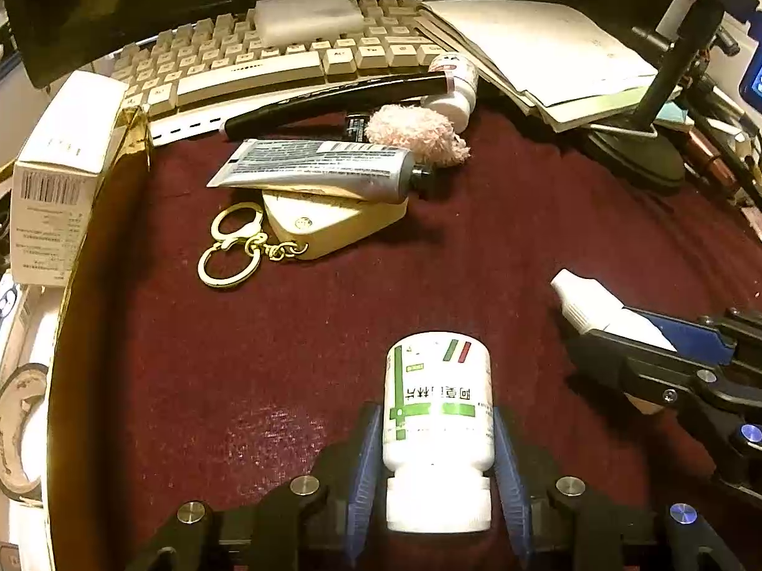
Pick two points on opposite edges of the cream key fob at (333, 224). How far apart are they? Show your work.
True size ≈ 2.4 cm
Opposite edges: (331, 252), (335, 197)
Size in the image = √((335 − 331)² + (252 − 197)²) = 55 px
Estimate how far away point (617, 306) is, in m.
0.131
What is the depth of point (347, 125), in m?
0.189
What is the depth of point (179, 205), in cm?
16.4
